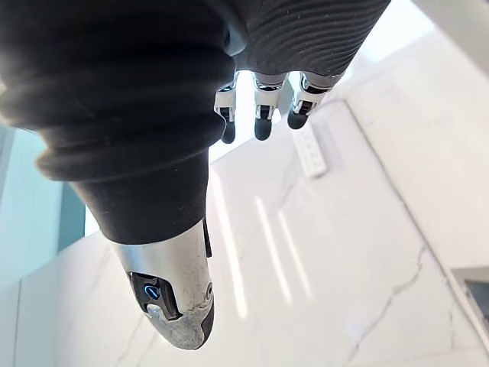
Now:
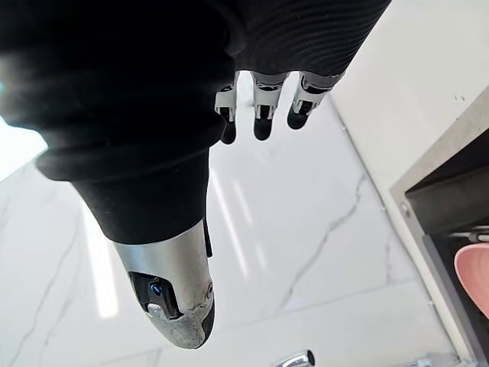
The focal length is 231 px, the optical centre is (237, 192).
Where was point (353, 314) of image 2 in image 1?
out of view
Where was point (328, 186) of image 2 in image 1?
[390, 253]
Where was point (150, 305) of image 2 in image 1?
on the gripper
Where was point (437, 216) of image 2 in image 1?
out of view
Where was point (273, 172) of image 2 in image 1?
[336, 235]
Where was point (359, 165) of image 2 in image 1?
[420, 237]
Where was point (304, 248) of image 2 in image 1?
[369, 308]
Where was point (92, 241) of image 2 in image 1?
hidden
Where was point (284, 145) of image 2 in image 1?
[347, 212]
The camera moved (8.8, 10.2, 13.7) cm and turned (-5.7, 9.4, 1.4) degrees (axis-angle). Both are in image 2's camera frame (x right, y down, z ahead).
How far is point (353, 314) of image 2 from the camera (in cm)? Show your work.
Match in image 1: out of view, so can't triangulate
Depth by eye ≈ 48.7 cm
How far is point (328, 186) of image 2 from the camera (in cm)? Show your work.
Match in image 1: (390, 253)
Lens distortion: small
Corrected for the turn = (390, 253) rotated by (5.7, -9.4, -1.4) degrees = (339, 222)
Shift in y = 222 - 186 = 36 px
Pixels from centre = 222 - 192 = 30 px
Depth = (focal length * move down - pixels from centre * move ahead) / shift = (231 * 10.2 - 30 * 13.7) / 36 = (2356.2 - 411) / 36 = 1945.2 / 36 = 54.0 cm
